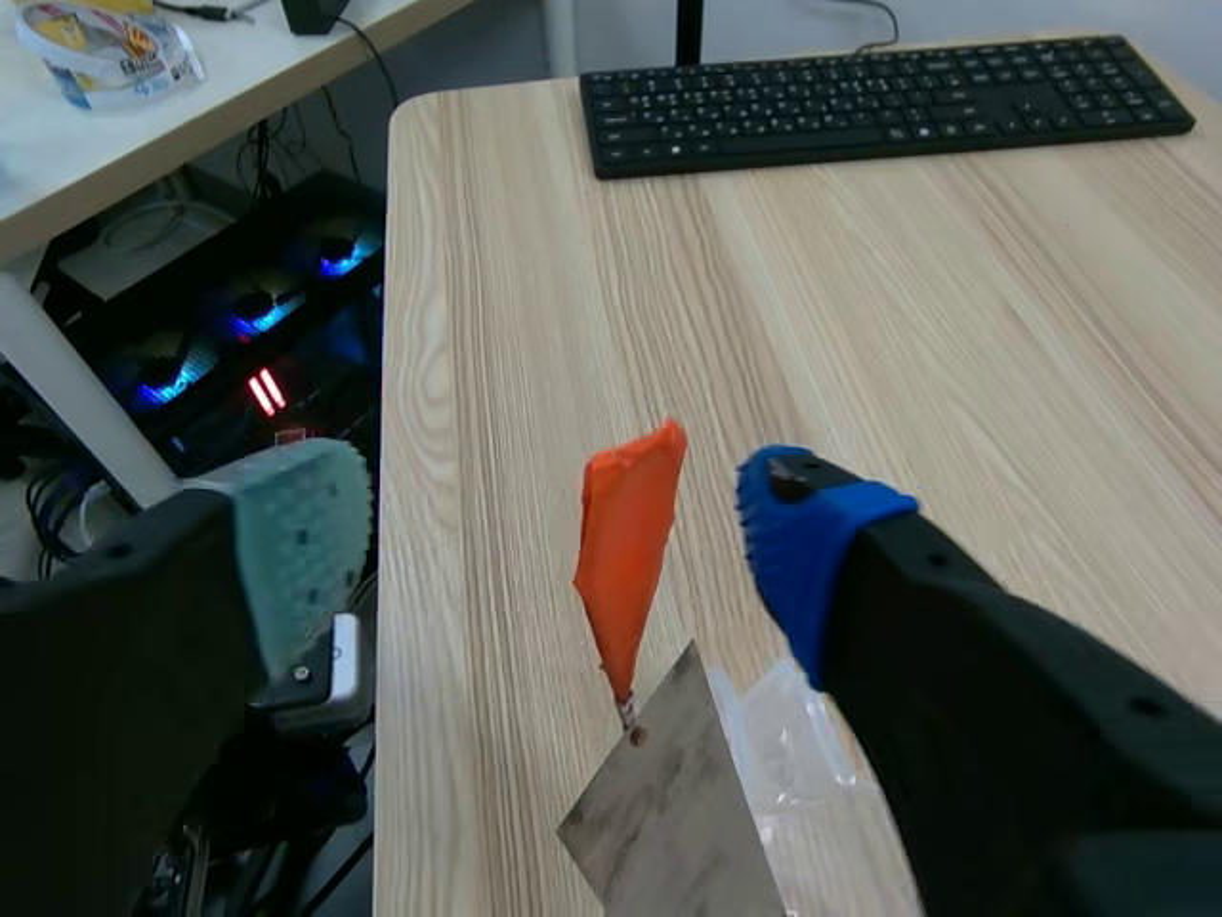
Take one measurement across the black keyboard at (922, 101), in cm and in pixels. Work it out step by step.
Actual size ≈ 40.8 cm
Endpoints: (584, 127), (1161, 83)
Apparent size = √((1161 − 584)² + (127 − 83)²) = 579 px
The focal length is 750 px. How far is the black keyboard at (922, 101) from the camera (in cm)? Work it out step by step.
Depth = focal length × actual size ÷ apparent size = 750 × 40.8 ÷ 579 = 52.8 cm
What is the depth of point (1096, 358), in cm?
38.0
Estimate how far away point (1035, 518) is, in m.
0.323
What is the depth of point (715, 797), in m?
0.167
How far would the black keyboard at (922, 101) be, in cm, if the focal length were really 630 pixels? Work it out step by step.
Depth = focal length × actual size ÷ apparent size = 630 × 40.8 ÷ 579 = 44.4 cm
